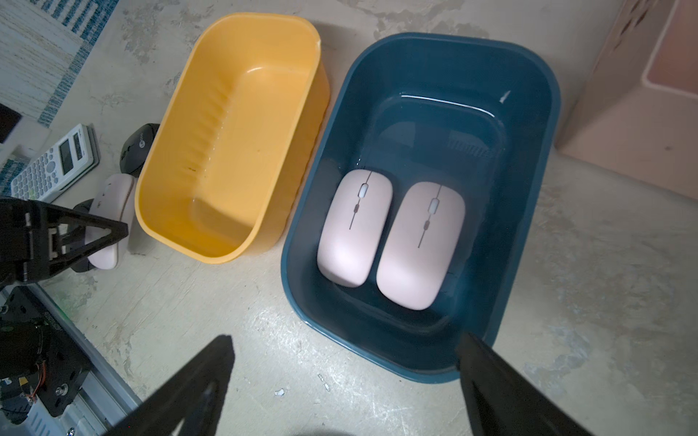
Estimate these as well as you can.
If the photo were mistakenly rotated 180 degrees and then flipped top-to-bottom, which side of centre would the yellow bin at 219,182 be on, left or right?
right
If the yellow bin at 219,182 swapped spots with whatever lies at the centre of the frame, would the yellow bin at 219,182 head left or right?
right
